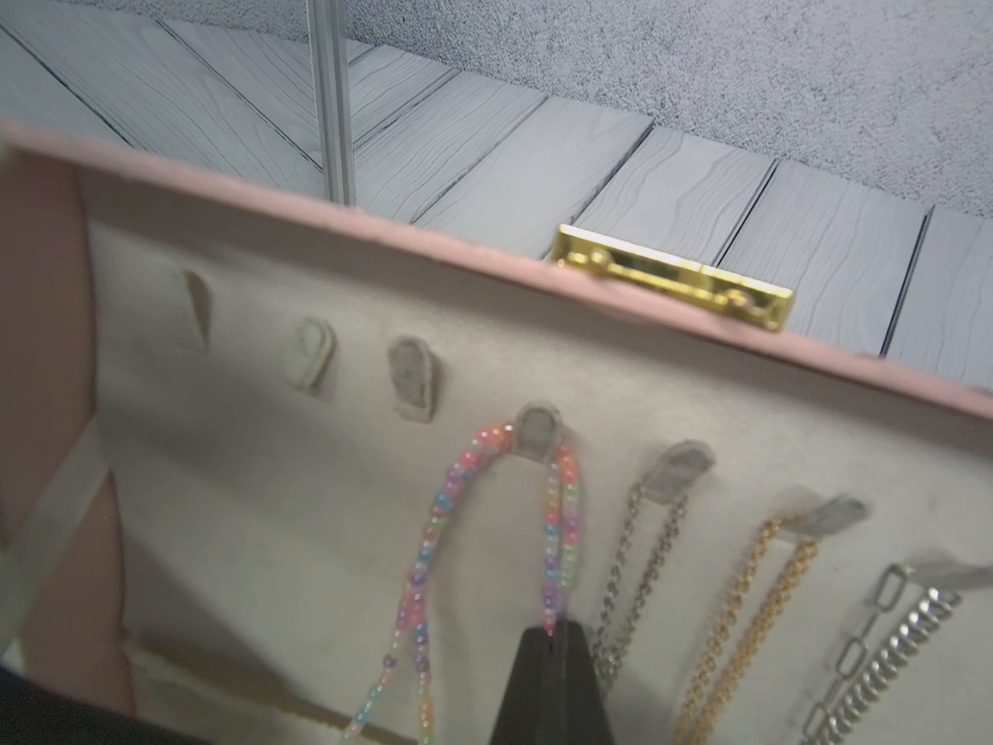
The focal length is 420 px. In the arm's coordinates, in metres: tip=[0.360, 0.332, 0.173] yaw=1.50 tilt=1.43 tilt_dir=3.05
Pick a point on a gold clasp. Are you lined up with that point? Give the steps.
Gold clasp: at (728, 293)
Where the gripper would land if lowered straight down: (545, 635)
Gap right in the image ≈ 0.012 m
Gap up in the image ≈ 0.006 m
Image right, in the arm's axes = (cos(yaw), sin(yaw)) = (cos(1.50), sin(1.50)) = (0.071, 0.997)
Image up, in the arm's axes = (-sin(yaw), cos(yaw)) = (-0.997, 0.071)
Move = gap right × image right + gap up × image up = 0.012 × (0.071, 0.997) + 0.006 × (-0.997, 0.071) = (-0.005, 0.012) m
Target = tip + move = (0.360, 0.332) + (-0.005, 0.012) = (0.355, 0.344) m
Length of the move = √((-0.005)² + 0.012²) = 0.013 m
Lined up (within 0.02 m)? 0.013 < 0.02, so yes
